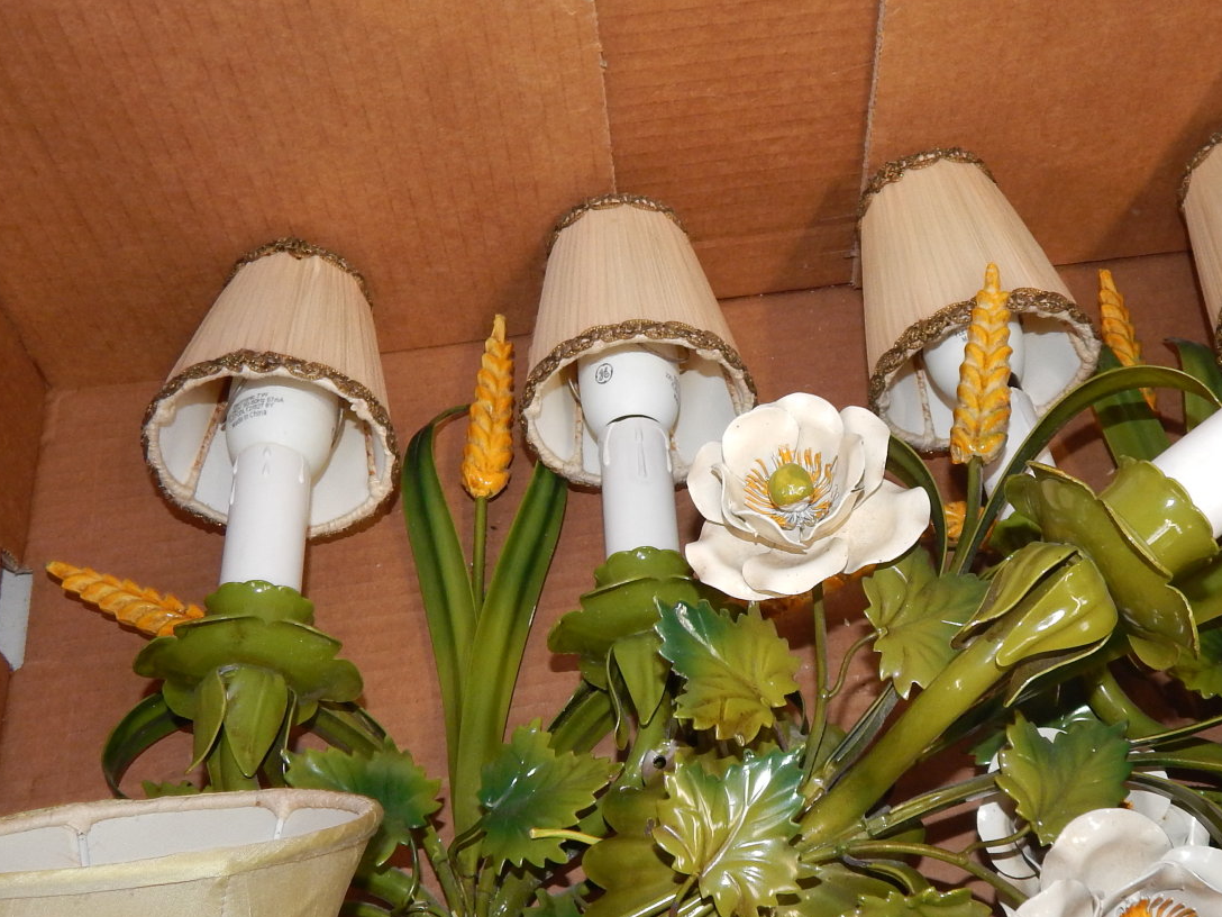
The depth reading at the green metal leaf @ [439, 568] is 689 mm.
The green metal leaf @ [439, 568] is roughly 17 mm across.
